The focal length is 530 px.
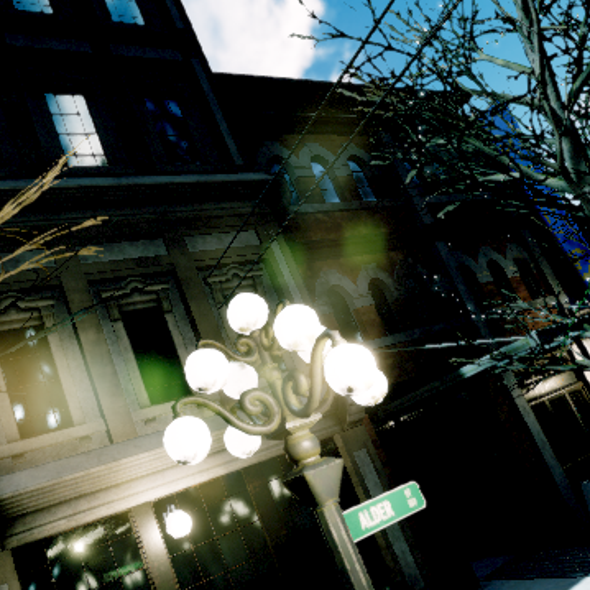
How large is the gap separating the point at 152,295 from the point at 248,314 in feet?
15.2

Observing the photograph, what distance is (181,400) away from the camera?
2.63m

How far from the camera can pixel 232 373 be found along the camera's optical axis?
3.22 metres

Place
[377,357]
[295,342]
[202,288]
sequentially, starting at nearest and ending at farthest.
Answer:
[295,342] → [202,288] → [377,357]

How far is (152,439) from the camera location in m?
5.98

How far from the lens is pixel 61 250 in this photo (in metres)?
6.82

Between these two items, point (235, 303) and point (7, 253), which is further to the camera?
point (7, 253)

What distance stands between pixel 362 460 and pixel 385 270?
161 inches

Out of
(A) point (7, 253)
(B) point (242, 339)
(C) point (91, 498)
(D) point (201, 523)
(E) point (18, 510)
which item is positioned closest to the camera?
(B) point (242, 339)

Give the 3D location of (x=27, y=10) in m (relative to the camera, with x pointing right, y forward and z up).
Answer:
(-4.29, 8.75, 4.41)

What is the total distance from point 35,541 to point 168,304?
11.5 ft

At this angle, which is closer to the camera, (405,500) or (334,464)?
(334,464)

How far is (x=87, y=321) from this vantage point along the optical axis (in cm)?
650

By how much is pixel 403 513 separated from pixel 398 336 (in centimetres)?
675

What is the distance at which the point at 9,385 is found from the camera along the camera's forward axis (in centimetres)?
582

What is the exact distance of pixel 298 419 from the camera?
2.80 m

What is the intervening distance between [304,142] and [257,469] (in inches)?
270

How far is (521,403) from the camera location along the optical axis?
10.2 metres

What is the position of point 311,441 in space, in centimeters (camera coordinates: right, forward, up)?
(8, 280, -81)

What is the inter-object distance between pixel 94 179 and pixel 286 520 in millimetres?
5377

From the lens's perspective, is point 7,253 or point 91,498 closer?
point 91,498

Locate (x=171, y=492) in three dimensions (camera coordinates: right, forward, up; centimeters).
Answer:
(-149, 595, -239)

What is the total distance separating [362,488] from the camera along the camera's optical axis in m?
7.25
